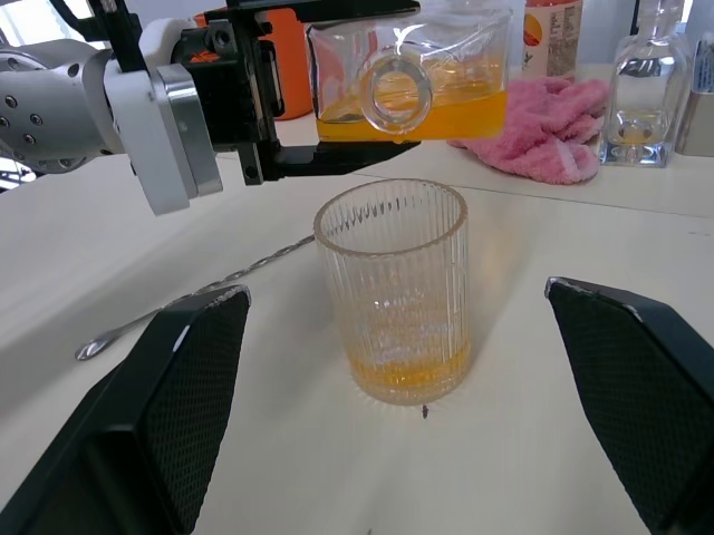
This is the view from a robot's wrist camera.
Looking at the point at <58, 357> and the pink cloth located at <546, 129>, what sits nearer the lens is the point at <58, 357>.
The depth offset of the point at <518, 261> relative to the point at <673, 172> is -0.057 m.
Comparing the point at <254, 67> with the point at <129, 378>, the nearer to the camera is the point at <129, 378>.
